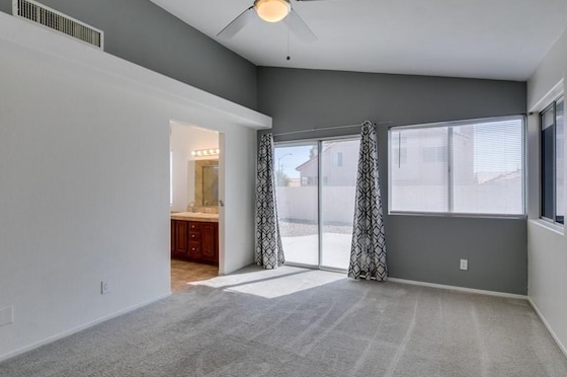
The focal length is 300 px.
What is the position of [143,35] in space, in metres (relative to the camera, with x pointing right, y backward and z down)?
(-1.53, -3.37, -1.67)

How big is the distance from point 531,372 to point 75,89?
4331 millimetres

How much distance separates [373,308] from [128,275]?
2.66 meters

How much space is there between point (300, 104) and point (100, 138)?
2870 mm

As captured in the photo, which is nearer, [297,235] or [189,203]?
[297,235]

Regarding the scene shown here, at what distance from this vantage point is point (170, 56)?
12.1ft

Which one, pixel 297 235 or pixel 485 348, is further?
pixel 297 235

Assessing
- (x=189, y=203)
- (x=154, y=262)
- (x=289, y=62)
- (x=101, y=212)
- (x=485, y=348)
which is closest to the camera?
(x=485, y=348)

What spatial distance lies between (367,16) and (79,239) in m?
3.31

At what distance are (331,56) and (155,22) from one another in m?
2.12

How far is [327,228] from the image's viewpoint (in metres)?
4.77

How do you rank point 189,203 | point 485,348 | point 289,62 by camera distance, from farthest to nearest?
point 189,203, point 289,62, point 485,348

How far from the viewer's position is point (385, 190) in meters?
4.18

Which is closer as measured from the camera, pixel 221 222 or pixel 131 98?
pixel 131 98

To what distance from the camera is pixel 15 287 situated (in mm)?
2497

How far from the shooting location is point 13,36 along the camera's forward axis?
2.16 metres

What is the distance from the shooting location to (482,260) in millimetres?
3624

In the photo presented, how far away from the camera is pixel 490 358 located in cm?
227

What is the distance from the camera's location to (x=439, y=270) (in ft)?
12.7

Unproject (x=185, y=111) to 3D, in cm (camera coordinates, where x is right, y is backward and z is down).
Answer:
(-125, -394, -98)

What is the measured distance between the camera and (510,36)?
8.08ft

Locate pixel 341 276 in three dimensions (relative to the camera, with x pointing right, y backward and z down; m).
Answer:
(0.86, -4.42, 1.28)

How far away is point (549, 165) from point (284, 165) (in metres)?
3.46
